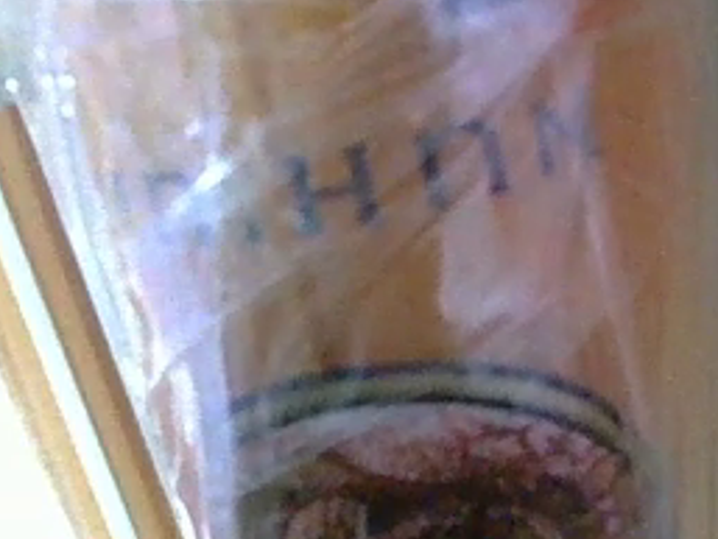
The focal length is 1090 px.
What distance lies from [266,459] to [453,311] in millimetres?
12

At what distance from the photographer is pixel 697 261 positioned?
6.0 centimetres

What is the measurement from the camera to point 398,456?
0.053 m

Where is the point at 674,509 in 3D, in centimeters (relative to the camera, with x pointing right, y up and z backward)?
(1.7, -1.3, -5.7)

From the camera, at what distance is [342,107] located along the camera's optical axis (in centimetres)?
5.1

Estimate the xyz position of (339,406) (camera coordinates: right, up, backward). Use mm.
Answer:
(-1, -7, -54)

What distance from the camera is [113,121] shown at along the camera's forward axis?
5.4cm

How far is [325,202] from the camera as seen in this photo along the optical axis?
0.052 metres

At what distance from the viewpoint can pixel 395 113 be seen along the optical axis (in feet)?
0.166

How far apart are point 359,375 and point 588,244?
0.013 m

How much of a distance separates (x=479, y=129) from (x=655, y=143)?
0.035 ft

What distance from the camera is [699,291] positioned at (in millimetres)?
60

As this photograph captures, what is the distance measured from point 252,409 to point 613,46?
2.5 cm

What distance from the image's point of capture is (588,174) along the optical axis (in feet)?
0.174

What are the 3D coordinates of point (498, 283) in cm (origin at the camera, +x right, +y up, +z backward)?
(0.7, -0.1, -5.2)

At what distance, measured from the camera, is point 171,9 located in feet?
0.168
